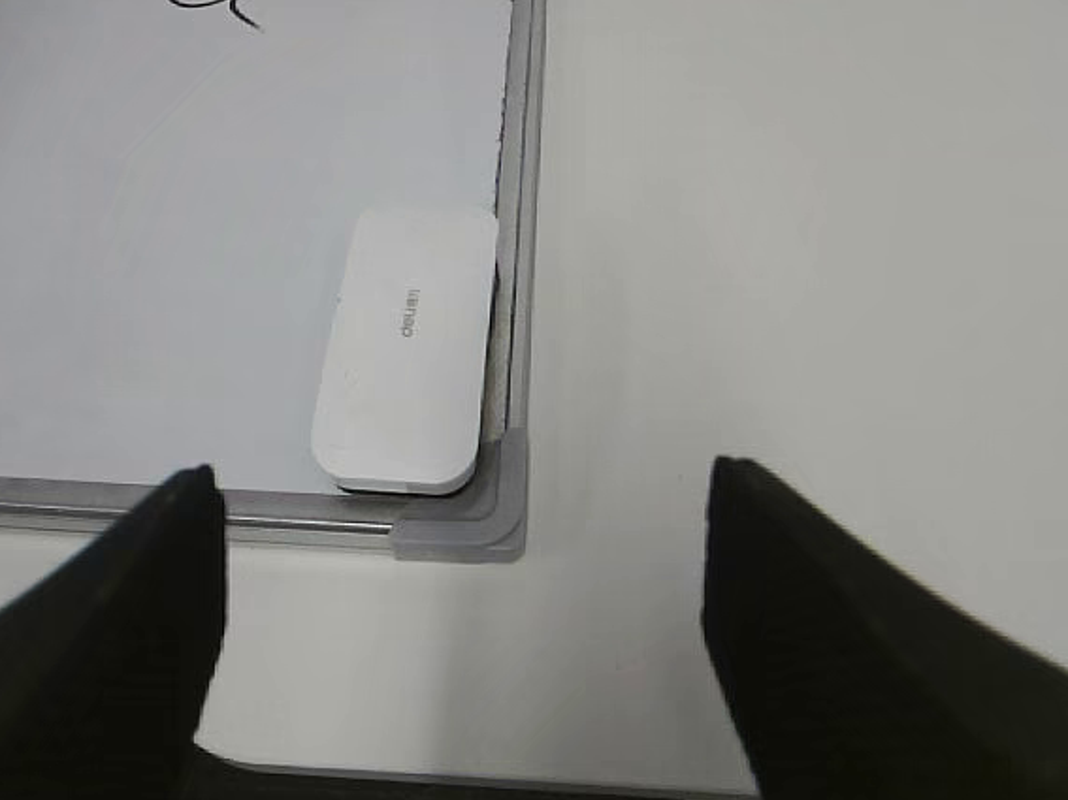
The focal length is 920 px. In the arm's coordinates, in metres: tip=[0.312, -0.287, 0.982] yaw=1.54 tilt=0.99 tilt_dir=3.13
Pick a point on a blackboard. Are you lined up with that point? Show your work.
Blackboard: pixel (515, 200)
Where the gripper would land if lowered vertically: (471, 767)
Error right in the picture ≈ 0.026 m
Error up in the picture ≈ 0.240 m
Picture right, in the arm's axes = (cos(yaw), sin(yaw)) = (cos(1.54), sin(1.54)) = (0.031, 1.000)
Picture up, in the arm's axes = (-sin(yaw), cos(yaw)) = (-1.000, 0.031)
Move = error right × picture right + error up × picture up = 0.026 × (0.031, 1.000) + 0.240 × (-1.000, 0.031) = (-0.239, 0.033) m
Goal = tip + move = (0.312, -0.287) + (-0.239, 0.033) = (0.073, -0.254) m
Length of the move = √((-0.239)² + 0.033²) = 0.241 m
Lined up (within 0.02 m)? 0.241 ≥ 0.02, so no
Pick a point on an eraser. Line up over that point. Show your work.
Eraser: pixel (404, 347)
Where the gripper would land if lowered vertically: (471, 767)
Error right in the picture ≈ -0.024 m
Error up in the picture ≈ 0.147 m
Picture right, in the arm's axes = (cos(yaw), sin(yaw)) = (cos(1.54), sin(1.54)) = (0.031, 1.000)
Picture up, in the arm's axes = (-sin(yaw), cos(yaw)) = (-1.000, 0.031)
Move = error right × picture right + error up × picture up = -0.024 × (0.031, 1.000) + 0.147 × (-1.000, 0.031) = (-0.148, -0.019) m
Goal = tip + move = (0.312, -0.287) + (-0.148, -0.019) = (0.164, -0.306) m
Length of the move = √((-0.148)² + (-0.019)²) = 0.149 m
Lined up already (within 0.02 m)? 0.149 ≥ 0.02, so no
